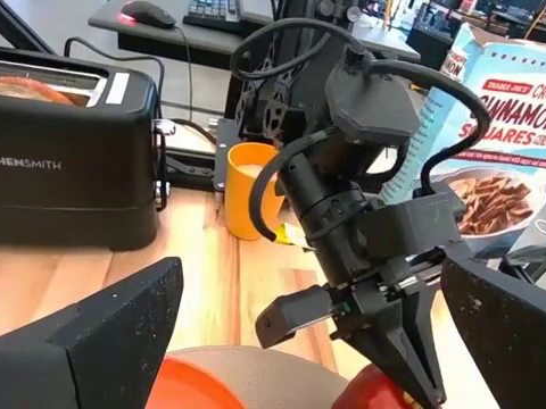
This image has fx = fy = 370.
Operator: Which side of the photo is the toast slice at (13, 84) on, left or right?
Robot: Left.
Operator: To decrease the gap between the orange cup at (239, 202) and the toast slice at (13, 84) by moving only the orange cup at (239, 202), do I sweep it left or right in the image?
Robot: Left.
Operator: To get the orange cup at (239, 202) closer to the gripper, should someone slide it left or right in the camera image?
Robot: Right.
